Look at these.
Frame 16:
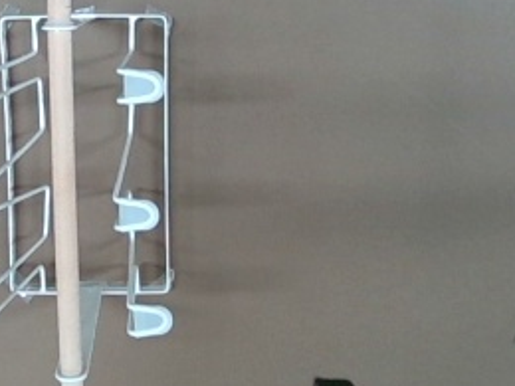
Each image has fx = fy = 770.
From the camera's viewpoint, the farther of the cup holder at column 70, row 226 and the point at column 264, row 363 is the point at column 264, row 363.
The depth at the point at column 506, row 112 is 652 millimetres.
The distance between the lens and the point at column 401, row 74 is 633 millimetres.
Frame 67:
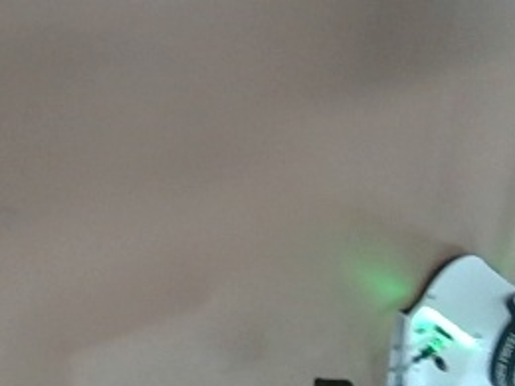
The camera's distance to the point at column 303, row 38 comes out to 779 millimetres.
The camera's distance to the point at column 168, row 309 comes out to 806 millimetres.
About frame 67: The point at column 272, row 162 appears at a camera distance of 821 millimetres.
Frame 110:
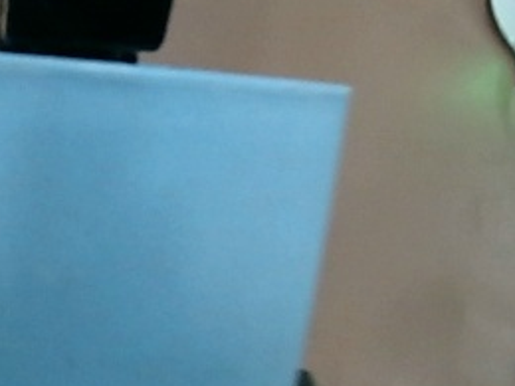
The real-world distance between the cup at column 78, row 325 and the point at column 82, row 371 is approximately 6 millimetres.
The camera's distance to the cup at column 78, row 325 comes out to 90 millimetres.
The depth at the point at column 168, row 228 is 90 millimetres.
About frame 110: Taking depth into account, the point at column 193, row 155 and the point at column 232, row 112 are 7 millimetres apart.
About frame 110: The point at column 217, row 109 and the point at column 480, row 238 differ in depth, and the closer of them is the point at column 217, row 109.
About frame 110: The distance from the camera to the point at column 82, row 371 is 92 millimetres.
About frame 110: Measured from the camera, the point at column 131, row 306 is 91 millimetres away.
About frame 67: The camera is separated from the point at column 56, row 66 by 607 millimetres.
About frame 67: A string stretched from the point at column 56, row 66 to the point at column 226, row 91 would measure 188 millimetres.
